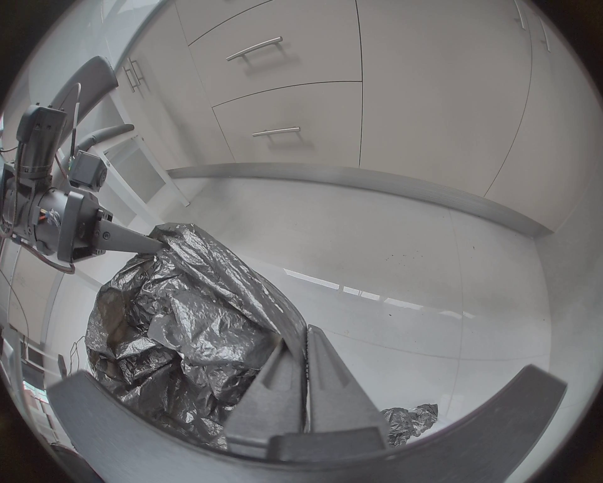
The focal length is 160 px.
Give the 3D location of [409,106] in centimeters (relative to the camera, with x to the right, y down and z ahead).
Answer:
(22.7, -28.2, 23.9)

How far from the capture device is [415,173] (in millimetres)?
355

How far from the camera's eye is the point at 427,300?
0.977ft

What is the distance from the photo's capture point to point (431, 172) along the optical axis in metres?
0.330

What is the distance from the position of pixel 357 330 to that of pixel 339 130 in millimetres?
461

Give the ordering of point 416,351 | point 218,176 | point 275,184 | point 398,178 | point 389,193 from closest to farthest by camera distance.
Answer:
point 416,351 → point 398,178 → point 389,193 → point 275,184 → point 218,176

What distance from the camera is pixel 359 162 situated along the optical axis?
0.405 metres

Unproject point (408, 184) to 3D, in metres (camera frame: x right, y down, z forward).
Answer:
(0.333, -0.176, 0.432)

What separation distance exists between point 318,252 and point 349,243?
0.084m

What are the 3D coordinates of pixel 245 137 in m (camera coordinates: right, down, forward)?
(-0.181, -0.339, 0.461)

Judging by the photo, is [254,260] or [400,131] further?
[254,260]

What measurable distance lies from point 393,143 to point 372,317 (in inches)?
15.74

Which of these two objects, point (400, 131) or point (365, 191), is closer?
point (400, 131)

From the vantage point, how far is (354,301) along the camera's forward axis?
333 mm

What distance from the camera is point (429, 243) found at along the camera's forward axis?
14.69 inches

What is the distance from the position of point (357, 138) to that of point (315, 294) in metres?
0.389

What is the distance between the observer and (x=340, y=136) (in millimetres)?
364

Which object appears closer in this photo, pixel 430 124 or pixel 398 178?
pixel 430 124

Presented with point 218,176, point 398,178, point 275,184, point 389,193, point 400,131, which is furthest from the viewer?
point 218,176

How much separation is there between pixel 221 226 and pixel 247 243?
15.2 centimetres

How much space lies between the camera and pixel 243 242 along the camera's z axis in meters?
0.480

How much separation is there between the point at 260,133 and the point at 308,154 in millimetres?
153

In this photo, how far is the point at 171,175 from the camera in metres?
0.931
